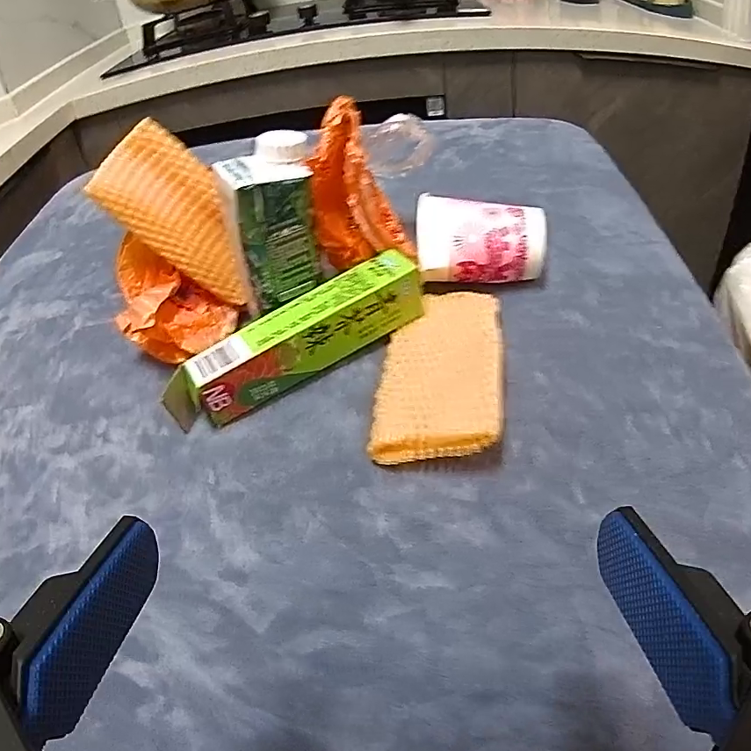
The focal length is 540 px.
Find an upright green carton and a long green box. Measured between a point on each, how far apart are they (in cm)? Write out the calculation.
Upright green carton: pixel (274, 224), depth ≈ 28.7 cm
Long green box: pixel (298, 341), depth ≈ 30.3 cm
Gap across the image ≈ 6.5 cm
Depth gap = 30.3 - 28.7 = 1.6 cm
Total distance = sqrt(gap across the image^2 + depth gap^2) = sqrt(6.5^2 + 1.6^2) = 6.7 cm
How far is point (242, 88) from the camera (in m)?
0.830
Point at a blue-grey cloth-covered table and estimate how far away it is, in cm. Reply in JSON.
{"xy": [335, 576], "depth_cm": 24.0}
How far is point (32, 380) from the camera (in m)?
0.359
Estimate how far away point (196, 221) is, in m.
0.336
